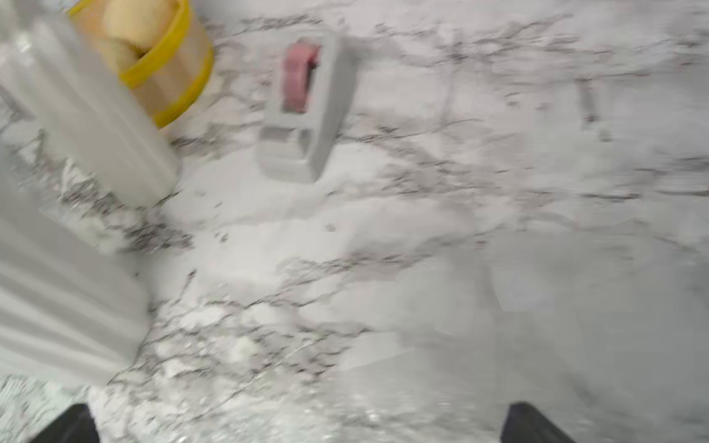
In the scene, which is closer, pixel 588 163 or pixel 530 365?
pixel 530 365

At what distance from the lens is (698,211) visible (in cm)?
28.3

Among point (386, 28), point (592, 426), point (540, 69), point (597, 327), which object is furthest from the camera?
point (386, 28)

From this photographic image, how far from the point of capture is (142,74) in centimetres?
35.0

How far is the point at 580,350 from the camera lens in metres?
0.26

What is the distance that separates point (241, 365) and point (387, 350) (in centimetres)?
9.7

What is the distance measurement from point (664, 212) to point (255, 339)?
271 millimetres

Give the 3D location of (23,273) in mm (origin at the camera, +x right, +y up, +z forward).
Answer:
(-170, -25, 195)

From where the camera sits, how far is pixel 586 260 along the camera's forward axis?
27.8 centimetres

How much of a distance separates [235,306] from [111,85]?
0.555 feet

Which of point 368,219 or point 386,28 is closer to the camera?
point 368,219

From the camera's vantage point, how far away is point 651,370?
246mm

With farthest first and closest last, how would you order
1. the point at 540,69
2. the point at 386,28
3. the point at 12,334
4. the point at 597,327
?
1. the point at 386,28
2. the point at 540,69
3. the point at 597,327
4. the point at 12,334

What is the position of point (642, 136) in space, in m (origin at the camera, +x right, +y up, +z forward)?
(0.195, 0.056, 0.313)

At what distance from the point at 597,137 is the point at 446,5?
0.18m

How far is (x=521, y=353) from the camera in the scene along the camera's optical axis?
0.26 meters

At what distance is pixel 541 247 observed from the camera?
0.29 meters

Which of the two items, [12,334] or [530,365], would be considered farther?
[530,365]

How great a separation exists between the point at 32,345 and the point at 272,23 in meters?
0.36

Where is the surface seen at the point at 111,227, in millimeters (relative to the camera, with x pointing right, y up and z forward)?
(-218, -5, 349)

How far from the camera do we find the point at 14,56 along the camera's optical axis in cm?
21.1

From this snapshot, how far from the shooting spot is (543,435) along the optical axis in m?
0.09

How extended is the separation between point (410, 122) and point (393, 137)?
0.02m
